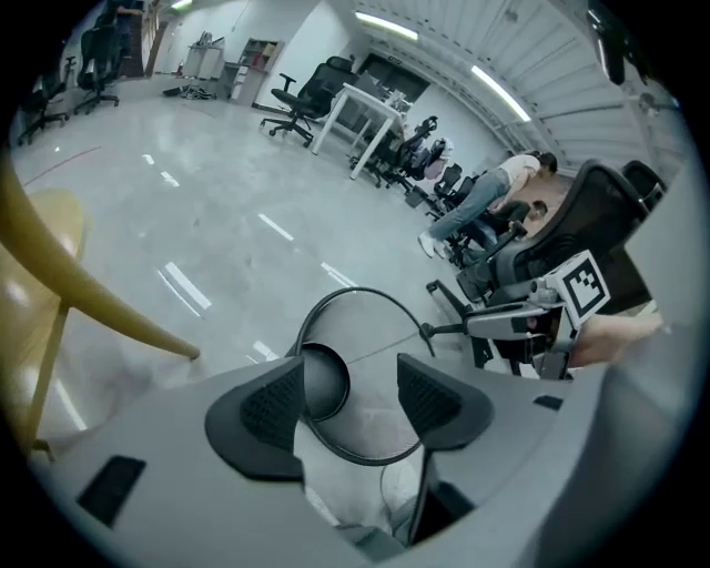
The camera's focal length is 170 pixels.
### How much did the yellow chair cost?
Can't tell the price from a photo.

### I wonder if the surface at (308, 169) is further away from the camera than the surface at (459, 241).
Nope.

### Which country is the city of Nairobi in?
Nairobi is in Kenya.

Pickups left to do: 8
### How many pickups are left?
8 pickups

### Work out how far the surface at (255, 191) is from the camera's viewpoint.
645 millimeters.

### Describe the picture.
A fisheye view over a gripper's two dark fingers shows a round mesh container, a yellow chair, black office chairs and people in a large room with a shiny floor.

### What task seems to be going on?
A gripper seems to be reaching for a round mesh container with a dark rim.

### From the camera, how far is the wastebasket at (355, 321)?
543 millimeters.

